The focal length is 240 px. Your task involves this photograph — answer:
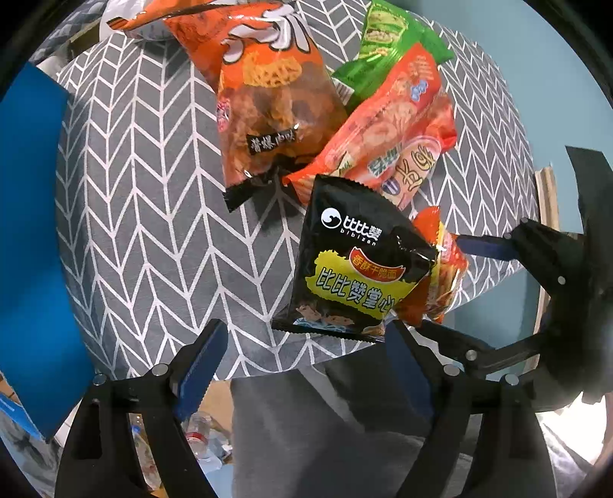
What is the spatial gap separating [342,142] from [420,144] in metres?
0.07

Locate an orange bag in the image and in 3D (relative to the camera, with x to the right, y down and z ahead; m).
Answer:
(268, 96), at (-0.020, -0.089, 0.106)

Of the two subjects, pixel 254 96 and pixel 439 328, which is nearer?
pixel 254 96

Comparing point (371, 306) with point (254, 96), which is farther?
point (371, 306)

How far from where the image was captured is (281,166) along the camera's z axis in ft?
0.44

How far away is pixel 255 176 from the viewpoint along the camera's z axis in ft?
0.42

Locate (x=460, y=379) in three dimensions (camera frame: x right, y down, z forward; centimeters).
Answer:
(5.4, 4.3, 6.1)

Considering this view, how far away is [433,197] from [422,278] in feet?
0.37

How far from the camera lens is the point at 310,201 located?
122mm

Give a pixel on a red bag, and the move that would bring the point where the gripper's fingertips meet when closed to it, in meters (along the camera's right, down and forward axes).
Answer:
(399, 142), offset (0.062, -0.111, 0.002)

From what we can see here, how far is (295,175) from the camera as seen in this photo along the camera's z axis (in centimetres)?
12.5

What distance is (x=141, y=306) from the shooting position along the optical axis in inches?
6.21

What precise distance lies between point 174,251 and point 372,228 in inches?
5.55

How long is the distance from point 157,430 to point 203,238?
0.463ft

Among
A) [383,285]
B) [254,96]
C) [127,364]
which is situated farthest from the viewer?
[127,364]

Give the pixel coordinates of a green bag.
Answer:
(387, 42)

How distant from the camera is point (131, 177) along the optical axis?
0.470ft

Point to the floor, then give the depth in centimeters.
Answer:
(219,403), 91.7 centimeters

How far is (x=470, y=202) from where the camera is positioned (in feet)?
0.69

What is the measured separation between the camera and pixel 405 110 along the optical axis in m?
0.12

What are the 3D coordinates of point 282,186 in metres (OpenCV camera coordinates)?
(-0.017, -0.054, 0.170)

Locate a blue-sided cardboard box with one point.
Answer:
[27,230]

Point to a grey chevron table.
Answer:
(153, 230)
